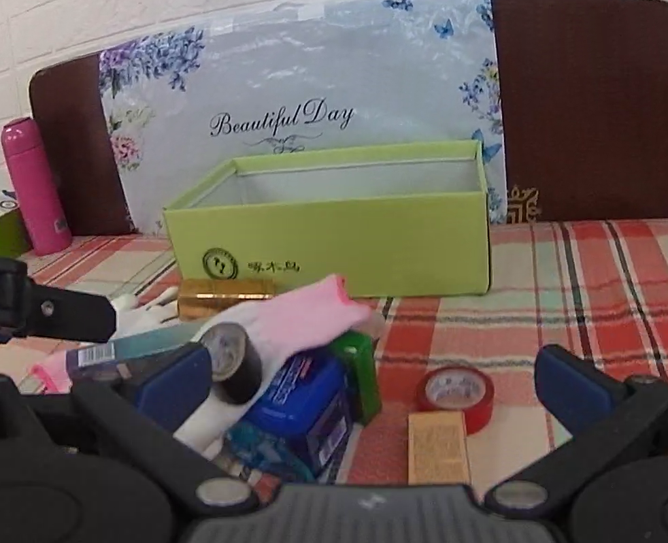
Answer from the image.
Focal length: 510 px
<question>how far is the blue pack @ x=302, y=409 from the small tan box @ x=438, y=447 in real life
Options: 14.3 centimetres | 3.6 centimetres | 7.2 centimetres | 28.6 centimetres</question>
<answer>7.2 centimetres</answer>
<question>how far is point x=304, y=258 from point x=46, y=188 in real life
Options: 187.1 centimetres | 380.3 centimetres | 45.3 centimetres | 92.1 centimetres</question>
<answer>45.3 centimetres</answer>
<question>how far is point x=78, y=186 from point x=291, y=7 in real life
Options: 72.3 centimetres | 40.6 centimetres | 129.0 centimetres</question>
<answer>40.6 centimetres</answer>
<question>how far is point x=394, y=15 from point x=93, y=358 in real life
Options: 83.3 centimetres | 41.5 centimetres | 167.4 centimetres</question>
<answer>41.5 centimetres</answer>
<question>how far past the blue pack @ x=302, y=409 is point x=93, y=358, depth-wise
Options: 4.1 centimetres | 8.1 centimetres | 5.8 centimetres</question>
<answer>8.1 centimetres</answer>
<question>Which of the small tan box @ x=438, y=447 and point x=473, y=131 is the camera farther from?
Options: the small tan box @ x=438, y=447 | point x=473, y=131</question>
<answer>point x=473, y=131</answer>
